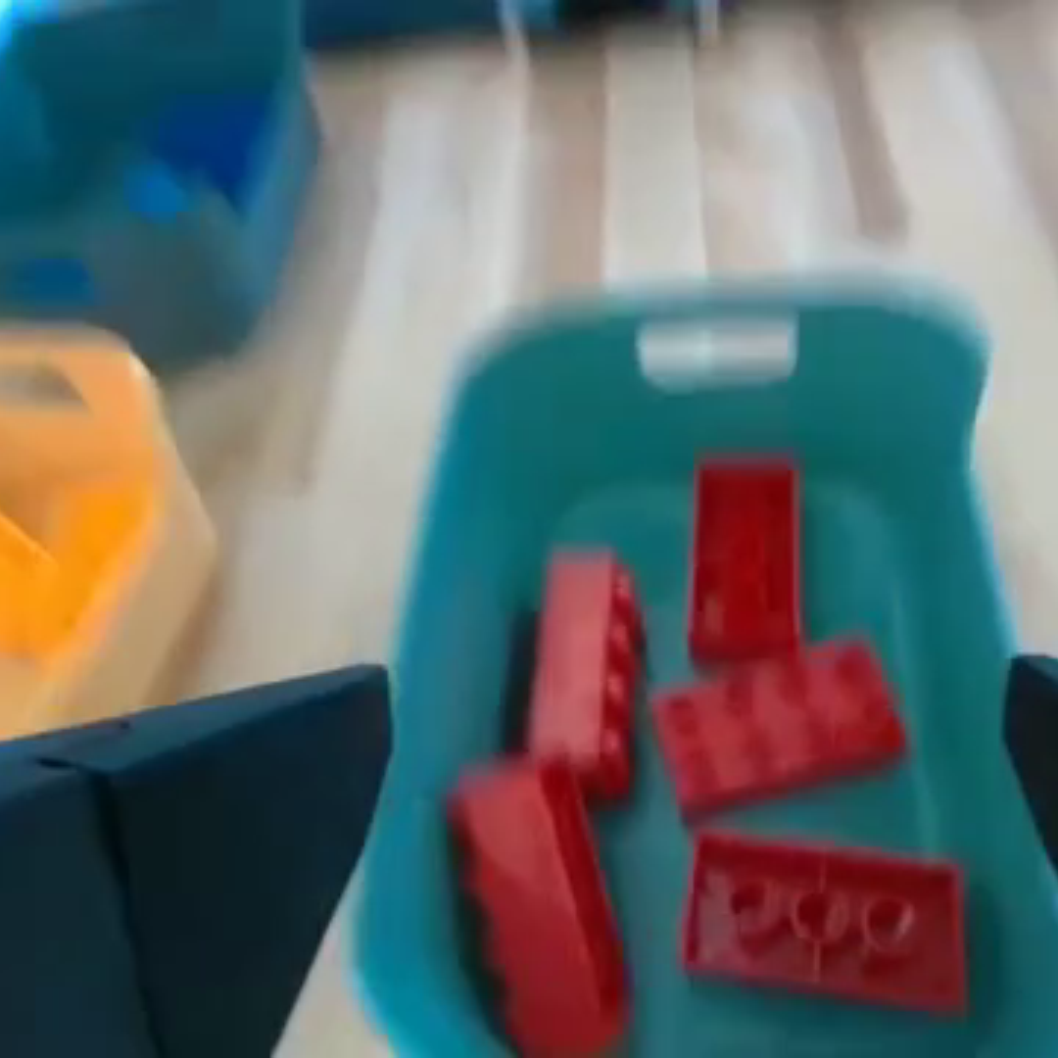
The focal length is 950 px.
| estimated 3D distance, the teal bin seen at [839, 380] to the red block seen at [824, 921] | 153 mm |
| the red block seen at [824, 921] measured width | 33 mm |
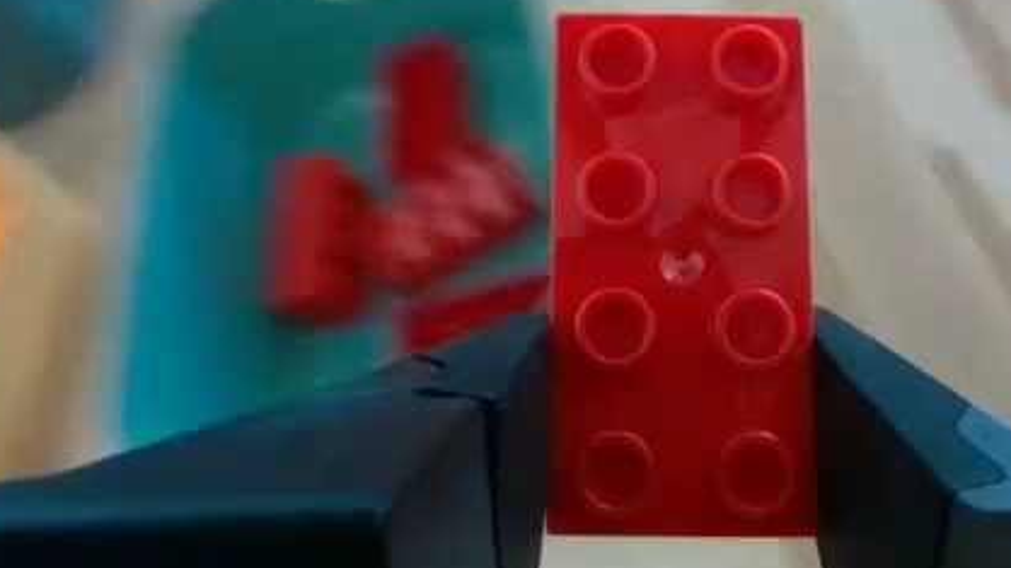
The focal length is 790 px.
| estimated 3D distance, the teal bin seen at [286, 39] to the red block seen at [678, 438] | 300 mm |
